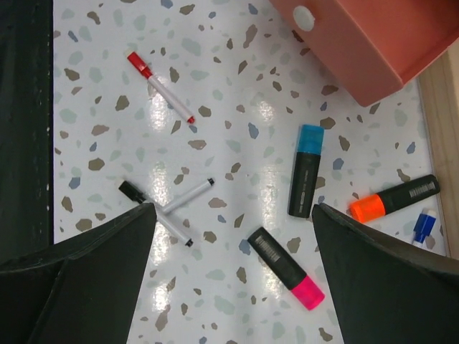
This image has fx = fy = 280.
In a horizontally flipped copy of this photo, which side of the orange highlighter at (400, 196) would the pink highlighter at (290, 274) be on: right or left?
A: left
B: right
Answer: B
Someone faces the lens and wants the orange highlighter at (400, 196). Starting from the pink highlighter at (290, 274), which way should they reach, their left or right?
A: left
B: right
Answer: A
